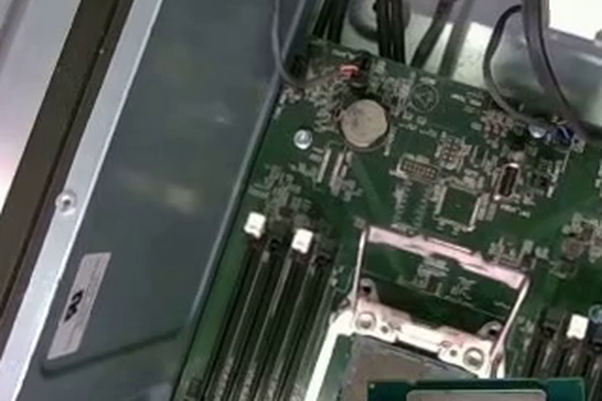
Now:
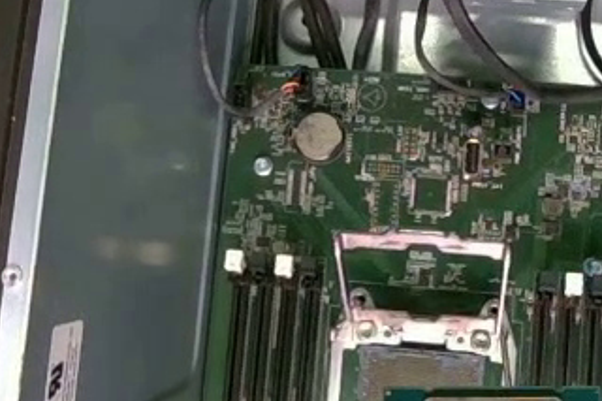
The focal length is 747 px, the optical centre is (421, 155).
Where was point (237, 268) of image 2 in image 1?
[256, 232]
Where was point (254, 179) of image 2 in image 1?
[291, 149]
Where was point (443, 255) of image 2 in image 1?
[459, 268]
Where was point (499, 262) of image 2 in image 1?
[514, 291]
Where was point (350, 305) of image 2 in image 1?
[357, 294]
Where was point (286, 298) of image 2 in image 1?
[295, 271]
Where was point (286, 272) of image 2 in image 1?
[302, 246]
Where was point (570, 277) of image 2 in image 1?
[576, 319]
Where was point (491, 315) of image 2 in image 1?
[490, 337]
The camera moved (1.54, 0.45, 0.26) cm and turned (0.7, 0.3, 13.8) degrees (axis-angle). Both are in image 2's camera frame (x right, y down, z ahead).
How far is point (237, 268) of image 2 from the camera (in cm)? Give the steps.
In image 1: (256, 232)
Lens distortion: small
With the camera's turn undone = (256, 232) rotated by (-0.7, -0.3, -13.8) degrees = (276, 279)
Disparity in x = 276 - 237 = 39 px
Pixels from centre = 276 - 421 = -145 px
Depth = (focal length × move right - pixels from centre × move ahead) / disparity = (747 × 1.54 - (-145) × 0.26) / 39 = (1150.38 - (-37.7)) / 39 = 1188.08 / 39 = 30.5 cm
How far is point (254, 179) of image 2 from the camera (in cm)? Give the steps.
In image 1: (291, 149)
Lens distortion: small
With the camera's turn undone = (291, 149) rotated by (-0.7, -0.3, -13.8) degrees = (290, 190)
Disparity in x = 290 - 254 = 36 px
Pixels from centre = 290 - 421 = -131 px
Depth = (focal length × move right - pixels from centre × move ahead) / disparity = (747 × 1.54 - (-131) × 0.26) / 36 = (1150.38 - (-34.06)) / 36 = 1184.44 / 36 = 32.9 cm
